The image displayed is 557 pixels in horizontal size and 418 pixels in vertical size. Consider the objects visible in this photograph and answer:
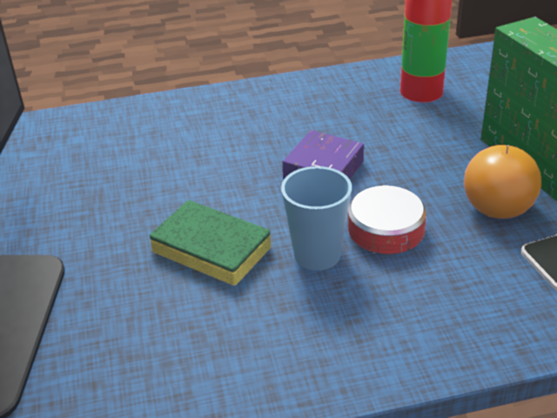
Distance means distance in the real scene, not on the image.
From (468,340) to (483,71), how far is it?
53.0cm

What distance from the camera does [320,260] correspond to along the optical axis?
859mm

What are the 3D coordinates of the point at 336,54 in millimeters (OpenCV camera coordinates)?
(219, -585, 3098)

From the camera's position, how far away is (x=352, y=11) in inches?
133.18

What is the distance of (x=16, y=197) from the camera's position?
993 mm

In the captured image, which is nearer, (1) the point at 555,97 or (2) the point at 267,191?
(1) the point at 555,97

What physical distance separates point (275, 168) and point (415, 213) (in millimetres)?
211

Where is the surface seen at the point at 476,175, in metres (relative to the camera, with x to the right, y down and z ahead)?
(0.216, -0.037, 0.892)

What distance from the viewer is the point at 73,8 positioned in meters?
3.520

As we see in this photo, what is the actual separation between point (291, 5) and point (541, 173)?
8.665ft

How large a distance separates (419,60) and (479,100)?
0.108m

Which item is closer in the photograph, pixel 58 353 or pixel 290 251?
pixel 58 353

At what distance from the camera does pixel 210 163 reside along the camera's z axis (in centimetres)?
103.3

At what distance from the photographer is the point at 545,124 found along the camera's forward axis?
3.024 ft

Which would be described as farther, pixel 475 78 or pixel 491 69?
pixel 475 78

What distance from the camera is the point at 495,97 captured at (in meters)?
0.993

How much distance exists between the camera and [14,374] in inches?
29.92
